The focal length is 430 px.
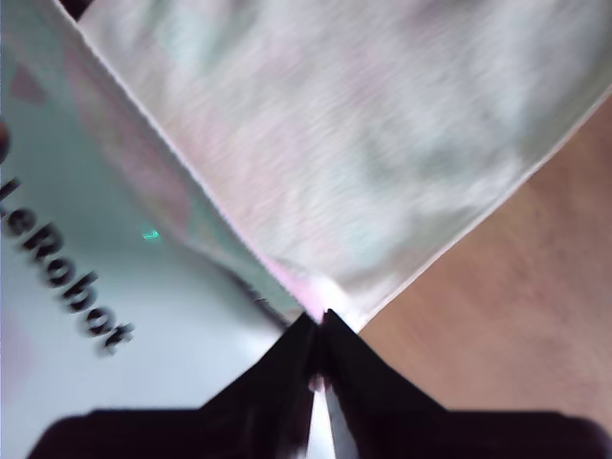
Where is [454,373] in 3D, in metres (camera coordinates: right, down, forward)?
(0.080, 0.080, 0.245)

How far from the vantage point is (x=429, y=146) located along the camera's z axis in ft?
0.79

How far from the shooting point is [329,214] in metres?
0.24

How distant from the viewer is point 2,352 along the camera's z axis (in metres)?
0.24

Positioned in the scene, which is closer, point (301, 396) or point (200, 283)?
point (301, 396)

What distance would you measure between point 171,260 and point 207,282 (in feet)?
0.08

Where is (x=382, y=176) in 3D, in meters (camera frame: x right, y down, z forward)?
(0.040, -0.031, 0.244)

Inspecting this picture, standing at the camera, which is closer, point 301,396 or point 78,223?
point 301,396

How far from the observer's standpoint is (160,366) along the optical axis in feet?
0.80

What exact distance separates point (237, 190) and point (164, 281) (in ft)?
0.22

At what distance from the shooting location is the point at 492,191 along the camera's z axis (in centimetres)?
24.6

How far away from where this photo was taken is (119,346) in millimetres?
243

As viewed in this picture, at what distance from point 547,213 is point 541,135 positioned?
0.04 m

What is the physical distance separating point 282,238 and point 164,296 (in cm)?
7.5

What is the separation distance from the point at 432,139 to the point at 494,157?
3.7 centimetres

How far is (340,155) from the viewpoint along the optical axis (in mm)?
244

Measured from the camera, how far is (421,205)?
0.25 metres

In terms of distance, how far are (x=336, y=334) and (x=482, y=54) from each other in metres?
0.20

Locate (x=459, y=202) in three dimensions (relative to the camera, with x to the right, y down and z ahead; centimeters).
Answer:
(8.4, -1.7, 24.7)

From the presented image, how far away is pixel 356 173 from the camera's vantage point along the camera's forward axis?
0.800ft

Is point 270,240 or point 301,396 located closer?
point 301,396
